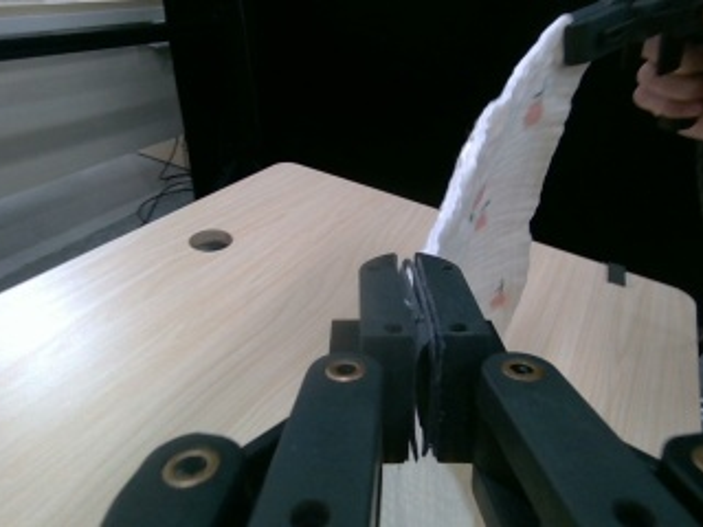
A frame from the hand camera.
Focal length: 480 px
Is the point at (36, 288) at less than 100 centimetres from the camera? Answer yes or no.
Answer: yes
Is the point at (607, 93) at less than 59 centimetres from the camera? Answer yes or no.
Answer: no
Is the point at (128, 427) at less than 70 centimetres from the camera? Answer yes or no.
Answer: yes
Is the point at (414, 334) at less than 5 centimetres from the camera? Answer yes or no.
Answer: no
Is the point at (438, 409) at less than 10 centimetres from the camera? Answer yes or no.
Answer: yes
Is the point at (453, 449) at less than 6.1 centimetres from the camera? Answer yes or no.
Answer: no
